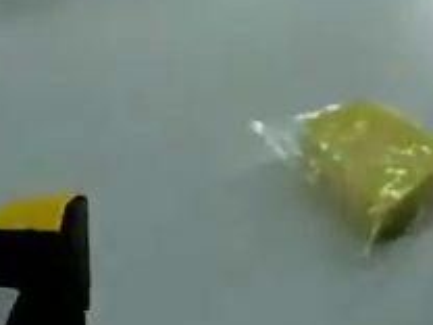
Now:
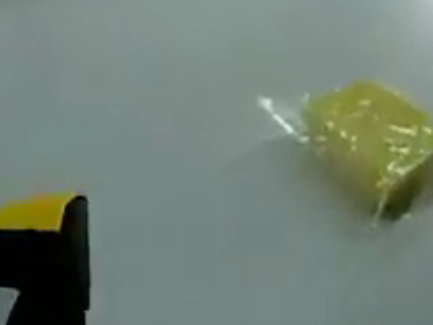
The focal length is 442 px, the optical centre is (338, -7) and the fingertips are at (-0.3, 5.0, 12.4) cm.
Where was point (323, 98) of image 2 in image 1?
[317, 120]
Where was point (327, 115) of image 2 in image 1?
[321, 138]
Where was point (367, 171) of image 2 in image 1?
[361, 196]
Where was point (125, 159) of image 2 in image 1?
[120, 178]
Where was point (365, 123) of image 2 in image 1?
[359, 146]
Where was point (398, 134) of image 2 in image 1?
[395, 155]
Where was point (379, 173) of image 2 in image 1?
[373, 199]
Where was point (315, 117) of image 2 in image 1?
[309, 140]
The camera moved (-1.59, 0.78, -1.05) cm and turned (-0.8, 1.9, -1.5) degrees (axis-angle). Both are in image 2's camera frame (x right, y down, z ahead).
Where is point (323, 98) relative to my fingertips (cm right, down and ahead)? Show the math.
Match in image 1: (317, 120)
Lens distortion: small
Corrected for the turn = (317, 120) rotated by (0.8, -1.9, 1.5) degrees = (299, 113)
Shift in x = 299 − 323 = -24 px
Pixels from centre = 299 − 338 = -39 px
Depth = (focal length × move right − pixels from centre × move ahead) ÷ shift = (442 × (-1.59) − (-39) × (-1.05)) ÷ (-24) = (-702.78 − 40.95) ÷ (-24) = -743.73 ÷ (-24) = 31.0 cm
Right of the camera ≈ -1.1 cm
Down from the camera ≈ 7.6 cm
Offset = (right, down, depth) − fingertips = (-1.1, 7.6, 31.0) − (-0.3, 5.0, 12.4) = (-0.8, 2.6, 18.6) cm
Is that point where the fingertips would close? no
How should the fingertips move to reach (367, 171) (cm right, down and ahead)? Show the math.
Match in image 1: (361, 196)
Lens distortion: large, but it has little effect on this depth
Corrected for the turn = (361, 196) rotated by (0.8, -1.9, 1.5) degrees = (341, 189)
Shift in x = 341 − 367 = -26 px
Pixels from centre = 341 − 338 = 3 px
Depth = (focal length × move right − pixels from centre × move ahead) ÷ shift = (442 × (-1.59) − 3 × (-1.05)) ÷ (-26) = (-702.78 − (-3.15)) ÷ (-26) = -699.63 ÷ (-26) = 26.9 cm
Right of the camera ≈ 1.9 cm
Down from the camera ≈ 11.5 cm
Offset = (right, down, depth) − fingertips = (1.9, 11.5, 26.9) − (-0.3, 5.0, 12.4) = (2.2, 6.5, 14.5) cm
Is that point where the fingertips would close? no
